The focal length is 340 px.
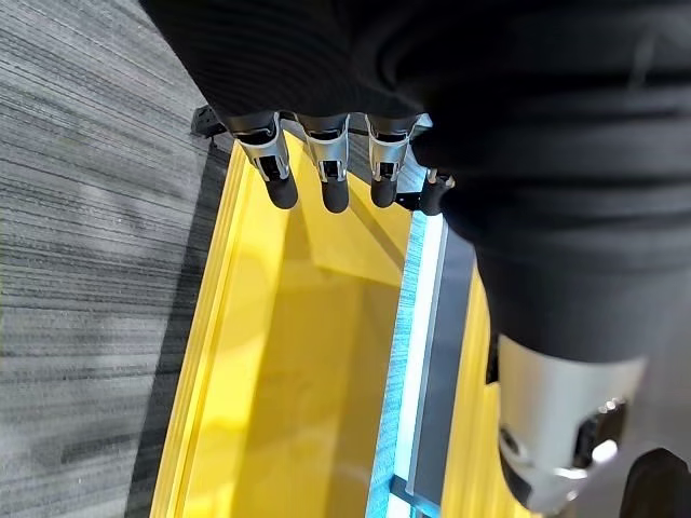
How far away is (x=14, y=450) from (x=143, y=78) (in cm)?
53.3

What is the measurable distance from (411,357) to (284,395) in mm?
643

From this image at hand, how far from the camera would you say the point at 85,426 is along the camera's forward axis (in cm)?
48.1

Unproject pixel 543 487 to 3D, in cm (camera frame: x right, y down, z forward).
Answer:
(4.3, 4.6, 7.5)

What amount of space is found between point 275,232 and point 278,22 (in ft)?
1.357

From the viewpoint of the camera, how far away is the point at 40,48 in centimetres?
41.3

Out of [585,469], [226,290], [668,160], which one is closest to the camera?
[668,160]

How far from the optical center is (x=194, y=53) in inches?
2.93

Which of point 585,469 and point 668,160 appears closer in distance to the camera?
point 668,160

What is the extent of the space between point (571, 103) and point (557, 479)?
74 mm

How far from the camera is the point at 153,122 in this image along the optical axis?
0.517 metres

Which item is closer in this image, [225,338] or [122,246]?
[225,338]

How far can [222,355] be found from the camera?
416mm

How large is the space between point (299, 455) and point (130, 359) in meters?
0.298

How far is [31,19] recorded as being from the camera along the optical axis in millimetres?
403

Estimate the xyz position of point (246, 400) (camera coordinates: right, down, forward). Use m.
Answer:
(-0.139, 0.161, 0.446)

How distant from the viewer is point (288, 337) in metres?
0.495

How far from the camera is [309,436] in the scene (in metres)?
0.541

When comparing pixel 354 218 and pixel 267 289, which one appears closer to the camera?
pixel 267 289

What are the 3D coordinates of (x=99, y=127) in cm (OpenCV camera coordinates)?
(-34.9, -20.9, 46.7)

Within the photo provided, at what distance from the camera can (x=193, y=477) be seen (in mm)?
395

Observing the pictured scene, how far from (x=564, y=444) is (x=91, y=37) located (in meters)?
0.657

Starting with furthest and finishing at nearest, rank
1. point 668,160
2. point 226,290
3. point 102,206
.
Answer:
point 102,206 > point 226,290 > point 668,160
